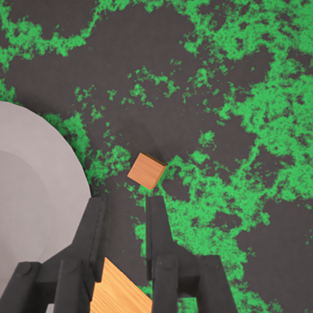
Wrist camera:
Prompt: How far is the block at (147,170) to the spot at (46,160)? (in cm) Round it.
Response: Around 11 centimetres, point to point.

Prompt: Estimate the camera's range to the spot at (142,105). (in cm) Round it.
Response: Close to 23 centimetres.

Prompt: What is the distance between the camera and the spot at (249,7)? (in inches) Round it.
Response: Approximately 8 inches.

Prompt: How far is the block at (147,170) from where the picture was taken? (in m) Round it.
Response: That's 0.20 metres.

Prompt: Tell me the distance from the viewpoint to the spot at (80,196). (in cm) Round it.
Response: I'd say 23 centimetres.

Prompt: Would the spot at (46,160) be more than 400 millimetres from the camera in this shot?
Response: no

